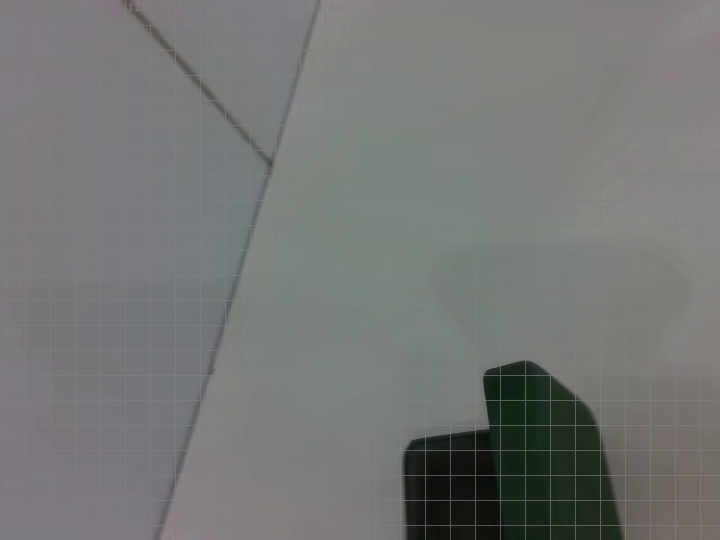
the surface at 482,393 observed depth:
30.6 cm
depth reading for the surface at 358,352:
34.6 cm
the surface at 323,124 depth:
44.4 cm
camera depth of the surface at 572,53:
38.0 cm
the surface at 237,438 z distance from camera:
35.3 cm
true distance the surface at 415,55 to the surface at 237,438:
25.8 cm
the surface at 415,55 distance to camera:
43.7 cm
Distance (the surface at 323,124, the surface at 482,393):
21.8 cm
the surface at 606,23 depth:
37.9 cm
